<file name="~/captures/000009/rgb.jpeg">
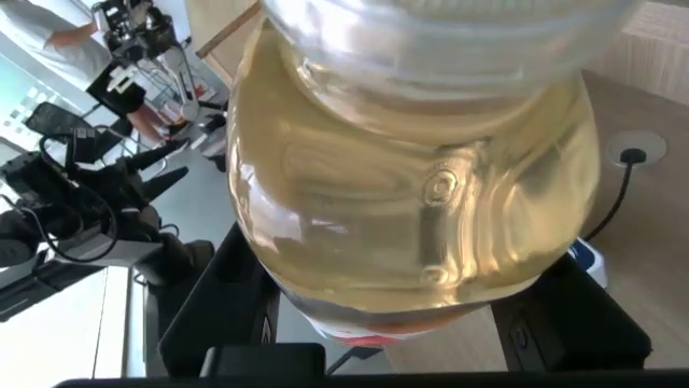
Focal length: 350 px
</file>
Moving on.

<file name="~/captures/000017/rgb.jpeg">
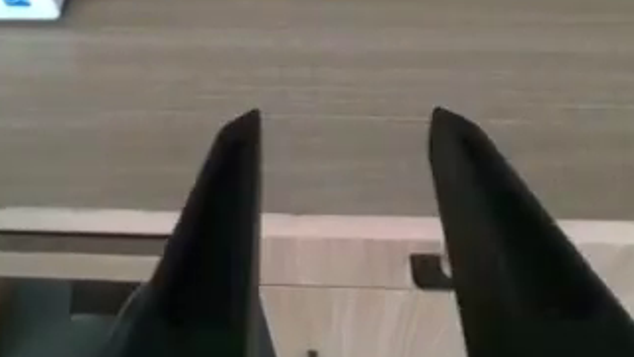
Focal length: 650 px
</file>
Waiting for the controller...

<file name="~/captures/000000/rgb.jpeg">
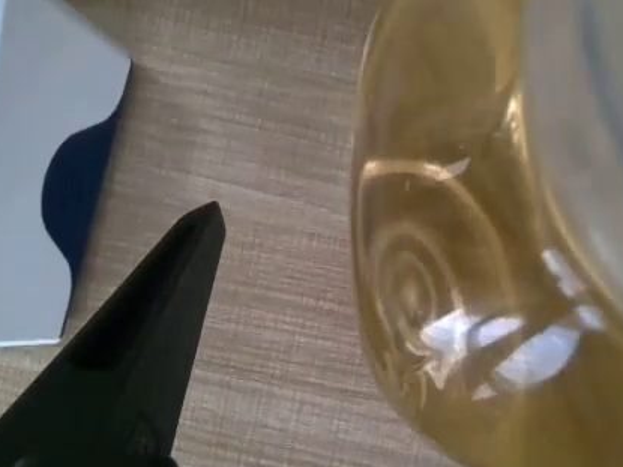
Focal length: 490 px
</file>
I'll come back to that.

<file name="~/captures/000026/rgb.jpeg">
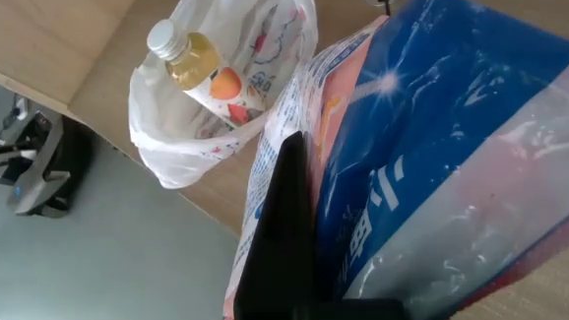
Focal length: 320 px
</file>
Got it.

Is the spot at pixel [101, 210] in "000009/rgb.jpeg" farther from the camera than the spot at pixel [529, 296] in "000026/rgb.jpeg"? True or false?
True.
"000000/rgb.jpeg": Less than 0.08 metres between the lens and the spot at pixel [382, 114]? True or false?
False.
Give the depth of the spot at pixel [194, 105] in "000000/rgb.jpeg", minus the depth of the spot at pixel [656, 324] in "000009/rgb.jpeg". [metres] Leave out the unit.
-0.14
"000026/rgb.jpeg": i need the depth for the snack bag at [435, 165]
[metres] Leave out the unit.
0.05
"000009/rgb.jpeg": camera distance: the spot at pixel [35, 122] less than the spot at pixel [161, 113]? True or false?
True.
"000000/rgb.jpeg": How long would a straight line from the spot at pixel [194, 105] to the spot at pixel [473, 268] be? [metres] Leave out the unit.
0.13
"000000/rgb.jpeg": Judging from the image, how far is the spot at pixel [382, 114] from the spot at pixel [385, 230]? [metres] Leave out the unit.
0.04
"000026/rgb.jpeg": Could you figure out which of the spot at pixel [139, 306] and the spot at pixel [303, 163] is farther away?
spot at pixel [139, 306]
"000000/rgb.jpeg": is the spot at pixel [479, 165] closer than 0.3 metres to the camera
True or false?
True.
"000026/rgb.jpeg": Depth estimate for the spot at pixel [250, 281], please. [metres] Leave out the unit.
0.07
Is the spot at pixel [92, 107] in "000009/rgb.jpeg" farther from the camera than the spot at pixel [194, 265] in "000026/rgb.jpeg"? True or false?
True.
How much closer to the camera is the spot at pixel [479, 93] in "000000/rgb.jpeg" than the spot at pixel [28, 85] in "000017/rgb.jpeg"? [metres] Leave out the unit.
0.24
